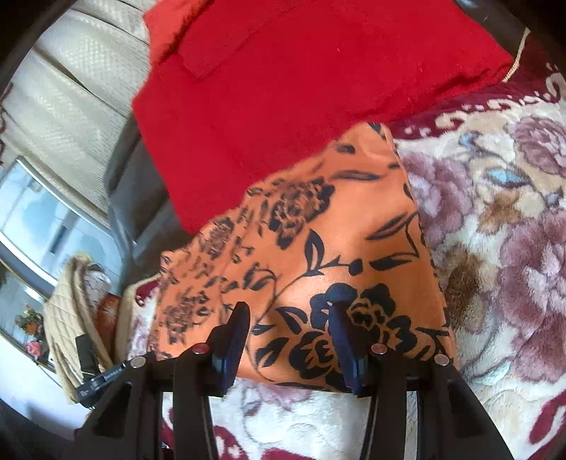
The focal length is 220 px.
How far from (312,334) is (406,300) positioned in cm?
6.3

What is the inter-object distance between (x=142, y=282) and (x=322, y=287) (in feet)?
2.752

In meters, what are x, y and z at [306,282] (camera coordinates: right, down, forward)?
(0.013, 0.023, 0.146)

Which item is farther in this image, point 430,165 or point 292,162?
point 292,162

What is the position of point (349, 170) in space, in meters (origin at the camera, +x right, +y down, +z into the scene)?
(0.054, -0.068, 0.173)

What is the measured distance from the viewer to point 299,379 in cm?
12.3

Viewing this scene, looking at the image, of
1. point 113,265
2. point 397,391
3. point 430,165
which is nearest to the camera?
point 397,391

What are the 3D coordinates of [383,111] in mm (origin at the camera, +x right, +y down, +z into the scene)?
(155, -221, 273)

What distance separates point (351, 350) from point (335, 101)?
1.218ft

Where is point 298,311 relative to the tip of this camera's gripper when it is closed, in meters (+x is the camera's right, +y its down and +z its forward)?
(0.006, 0.006, 0.013)

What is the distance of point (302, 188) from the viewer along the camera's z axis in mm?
203

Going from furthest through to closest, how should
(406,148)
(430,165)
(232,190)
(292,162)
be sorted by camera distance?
1. (232,190)
2. (292,162)
3. (406,148)
4. (430,165)

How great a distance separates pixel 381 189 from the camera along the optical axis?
144 millimetres

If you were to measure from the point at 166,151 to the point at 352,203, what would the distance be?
52.8 centimetres

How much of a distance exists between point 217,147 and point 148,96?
0.338 metres

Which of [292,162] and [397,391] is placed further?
[292,162]

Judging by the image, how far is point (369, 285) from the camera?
0.117 m

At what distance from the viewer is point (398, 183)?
139mm

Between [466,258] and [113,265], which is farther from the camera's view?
[113,265]

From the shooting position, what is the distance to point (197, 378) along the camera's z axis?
60mm

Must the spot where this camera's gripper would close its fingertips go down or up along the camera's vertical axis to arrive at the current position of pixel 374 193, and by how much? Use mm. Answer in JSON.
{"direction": "up", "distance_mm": 77}

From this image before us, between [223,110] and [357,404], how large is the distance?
516 millimetres

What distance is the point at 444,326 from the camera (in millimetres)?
81

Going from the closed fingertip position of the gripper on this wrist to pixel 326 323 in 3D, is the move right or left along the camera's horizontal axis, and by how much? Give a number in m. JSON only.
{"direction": "right", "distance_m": 0.024}

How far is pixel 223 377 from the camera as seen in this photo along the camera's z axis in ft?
0.225

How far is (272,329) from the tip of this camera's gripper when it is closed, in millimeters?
30

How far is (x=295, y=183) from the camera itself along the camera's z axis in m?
0.217
